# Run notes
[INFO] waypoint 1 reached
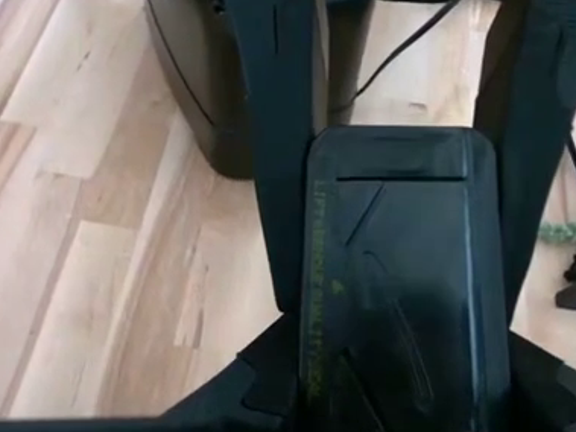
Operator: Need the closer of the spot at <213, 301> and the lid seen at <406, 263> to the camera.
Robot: lid seen at <406, 263>
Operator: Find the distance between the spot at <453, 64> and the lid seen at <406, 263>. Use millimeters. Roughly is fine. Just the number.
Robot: 472
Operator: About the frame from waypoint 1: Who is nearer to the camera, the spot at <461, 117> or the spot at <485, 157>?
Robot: spot at <485, 157>
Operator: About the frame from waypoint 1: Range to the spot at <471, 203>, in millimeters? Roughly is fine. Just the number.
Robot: 74
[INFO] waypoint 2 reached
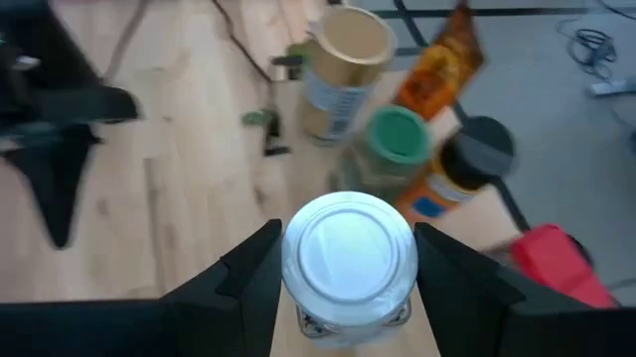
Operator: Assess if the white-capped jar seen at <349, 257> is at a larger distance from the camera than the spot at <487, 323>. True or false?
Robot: true
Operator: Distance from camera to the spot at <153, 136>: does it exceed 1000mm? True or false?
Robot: false
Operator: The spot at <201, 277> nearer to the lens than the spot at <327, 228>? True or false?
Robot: true
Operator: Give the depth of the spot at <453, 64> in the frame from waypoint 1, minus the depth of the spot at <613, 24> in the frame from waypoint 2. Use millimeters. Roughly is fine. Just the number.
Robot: -1864
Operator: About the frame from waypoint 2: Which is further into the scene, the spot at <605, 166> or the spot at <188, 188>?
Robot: spot at <605, 166>
